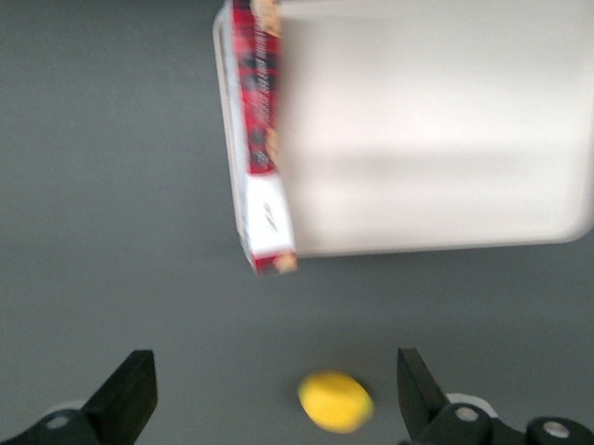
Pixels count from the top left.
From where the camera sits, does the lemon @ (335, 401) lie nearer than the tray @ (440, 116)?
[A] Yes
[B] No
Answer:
[B]
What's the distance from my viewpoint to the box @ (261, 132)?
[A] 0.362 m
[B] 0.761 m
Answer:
[A]
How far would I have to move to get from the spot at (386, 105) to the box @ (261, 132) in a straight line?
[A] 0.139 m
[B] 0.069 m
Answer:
[A]
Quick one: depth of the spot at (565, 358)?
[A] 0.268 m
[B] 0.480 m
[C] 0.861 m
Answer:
[B]
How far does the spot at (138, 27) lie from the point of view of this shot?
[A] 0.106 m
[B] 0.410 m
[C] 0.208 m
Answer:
[B]
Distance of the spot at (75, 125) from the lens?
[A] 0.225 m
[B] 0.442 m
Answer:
[B]
